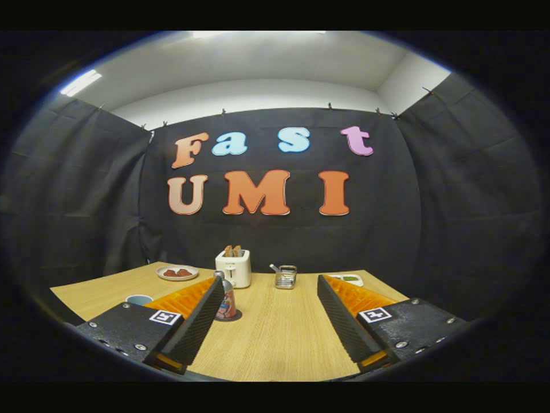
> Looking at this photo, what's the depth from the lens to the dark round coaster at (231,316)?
46.8 cm.
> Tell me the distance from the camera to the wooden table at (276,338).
36.1 cm.
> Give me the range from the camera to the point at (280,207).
101.8 cm.
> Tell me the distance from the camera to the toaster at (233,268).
68.9 cm.
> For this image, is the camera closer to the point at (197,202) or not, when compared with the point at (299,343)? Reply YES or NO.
NO.
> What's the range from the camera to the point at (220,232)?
103.5 cm.
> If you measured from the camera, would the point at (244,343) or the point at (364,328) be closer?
The point at (364,328).
